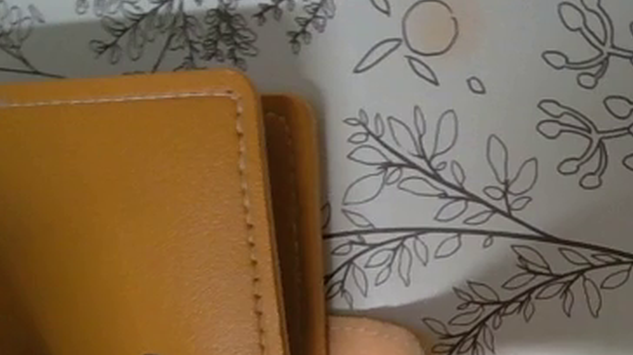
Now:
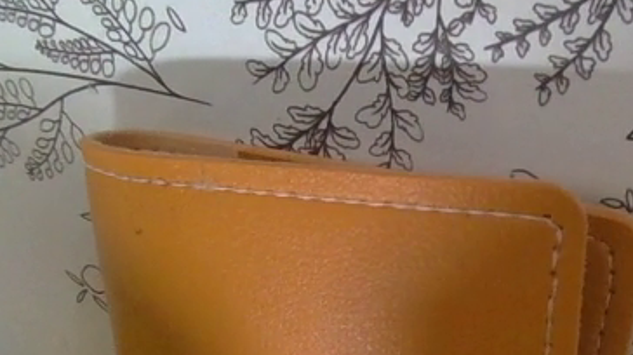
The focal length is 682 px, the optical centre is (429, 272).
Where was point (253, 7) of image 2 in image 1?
[91, 0]
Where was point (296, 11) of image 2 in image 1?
[122, 0]
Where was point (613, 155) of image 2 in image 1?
[346, 85]
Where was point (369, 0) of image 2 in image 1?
out of view
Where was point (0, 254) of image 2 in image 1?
out of view
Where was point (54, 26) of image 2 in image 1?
out of view
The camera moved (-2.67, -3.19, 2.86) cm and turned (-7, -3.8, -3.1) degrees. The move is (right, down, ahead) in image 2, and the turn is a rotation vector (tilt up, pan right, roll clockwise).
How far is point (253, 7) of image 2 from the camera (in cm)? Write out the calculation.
In image 1: (91, 0)
Lens distortion: small
Corrected for the turn = (91, 0) rotated by (7, 3.8, 3.1) degrees = (145, -110)
Parallax in y = -110 - 7 = -117 px
Pixels from centre = -110 - 272 = -382 px
Depth = (focal length * move down - pixels from centre * move ahead) / parallax = (682 * (-3.19) - (-382) * 2.86) / (-117) = (-2175.58 - (-1092.52)) / (-117) = -1083.06 / (-117) = 9.3 cm
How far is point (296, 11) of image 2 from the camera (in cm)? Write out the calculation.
In image 1: (122, 0)
Lens distortion: small
Corrected for the turn = (122, 0) rotated by (7, 3.8, 3.1) degrees = (176, -109)
Parallax in x = 176 - 296 = -120 px
Pixels from centre = 176 - 429 = -253 px
Depth = (focal length * move right - pixels from centre * move ahead) / parallax = (682 * (-2.67) - (-253) * 2.86) / (-120) = (-1820.94 - (-723.58)) / (-120) = -1097.36 / (-120) = 9.1 cm
